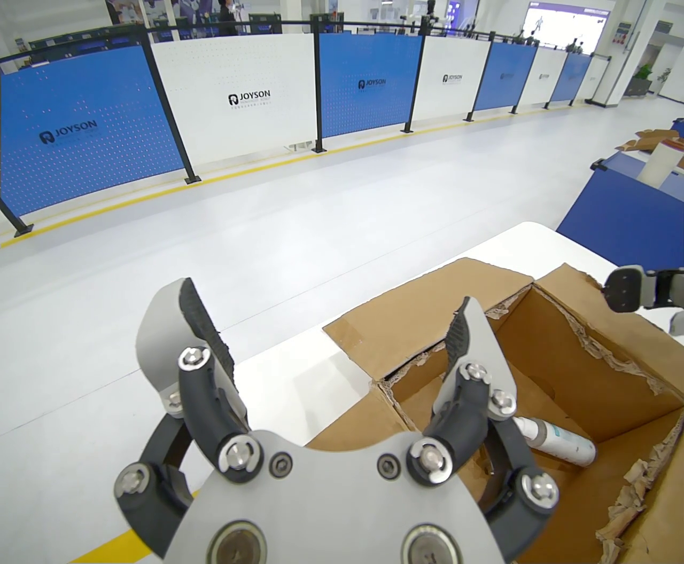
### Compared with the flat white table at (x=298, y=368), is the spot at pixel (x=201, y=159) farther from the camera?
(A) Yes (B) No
A

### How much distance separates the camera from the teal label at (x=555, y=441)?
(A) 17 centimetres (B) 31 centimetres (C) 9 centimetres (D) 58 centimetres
B

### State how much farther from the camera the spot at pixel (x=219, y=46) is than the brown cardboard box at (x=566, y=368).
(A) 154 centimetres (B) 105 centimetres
A

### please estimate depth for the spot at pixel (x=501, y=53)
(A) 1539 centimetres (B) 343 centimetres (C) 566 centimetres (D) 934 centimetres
B

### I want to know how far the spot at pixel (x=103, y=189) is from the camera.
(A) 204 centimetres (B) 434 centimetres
A

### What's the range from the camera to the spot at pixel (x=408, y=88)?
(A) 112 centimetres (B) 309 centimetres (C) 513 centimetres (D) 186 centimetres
B

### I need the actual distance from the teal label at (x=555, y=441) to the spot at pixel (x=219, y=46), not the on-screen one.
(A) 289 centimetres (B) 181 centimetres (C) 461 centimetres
A

